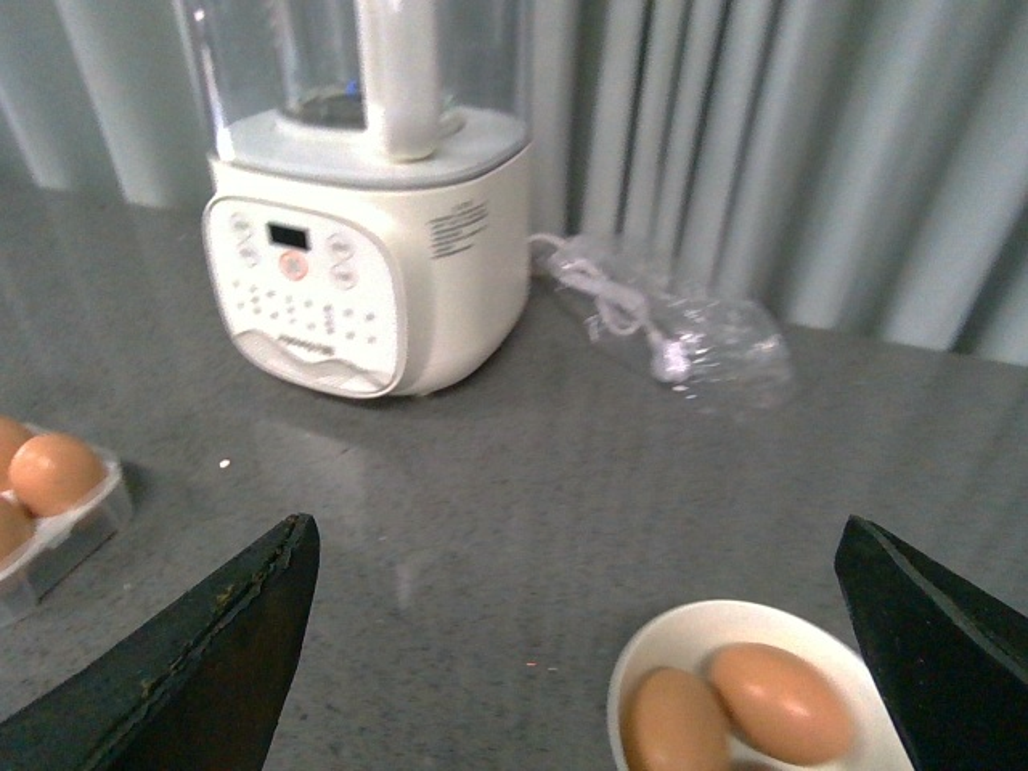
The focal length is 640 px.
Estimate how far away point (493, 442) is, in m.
0.510
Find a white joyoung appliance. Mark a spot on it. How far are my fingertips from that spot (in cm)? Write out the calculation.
Where the fingertips would meet: pixel (565, 537), depth ~ 10.0 cm
White joyoung appliance: pixel (365, 217), depth ~ 40.6 cm
Ahead = object depth - fingertip depth = 40.6 - 10.0 = 30.6 cm
Right of the fingertips ~ -10.3 cm
Down from the fingertips ~ -13.4 cm
Distance = sqrt(ahead**2 + right**2 + down**2) = sqrt(30.6**2 + (-10.3)**2 + (-13.4)**2) = 35.0 cm
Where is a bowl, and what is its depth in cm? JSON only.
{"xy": [683, 635], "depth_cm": 31.3}
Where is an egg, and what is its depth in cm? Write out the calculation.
Location: (672, 723)
Opposite edges: (622, 719), (726, 719)
Size in the image = 726 - 622 = 104 px
Real size ~ 4.7 cm
Distance = focal length * real size / size in the image = 640 * 4.7 / 104 = 28.9 cm
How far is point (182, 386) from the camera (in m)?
0.546
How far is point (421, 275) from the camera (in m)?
0.443
